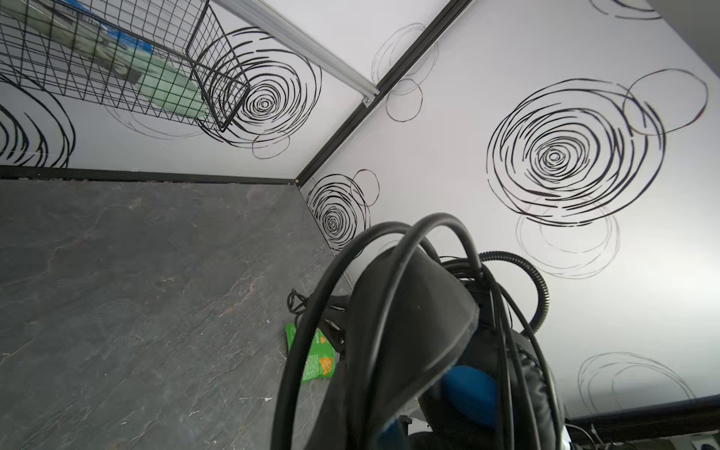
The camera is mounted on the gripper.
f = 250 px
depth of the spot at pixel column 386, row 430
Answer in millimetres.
Somewhere near 61 millimetres.
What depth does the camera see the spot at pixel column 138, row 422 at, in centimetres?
It's about 37.7 centimetres away.
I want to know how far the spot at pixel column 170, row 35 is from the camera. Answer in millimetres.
The spot at pixel column 170, row 35 sits about 383 millimetres away.
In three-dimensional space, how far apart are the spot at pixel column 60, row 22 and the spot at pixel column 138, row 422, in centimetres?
~47.1 centimetres
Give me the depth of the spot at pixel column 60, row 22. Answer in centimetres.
The spot at pixel column 60, row 22 sits about 20.9 centimetres away.
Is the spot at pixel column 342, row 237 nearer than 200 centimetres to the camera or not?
yes
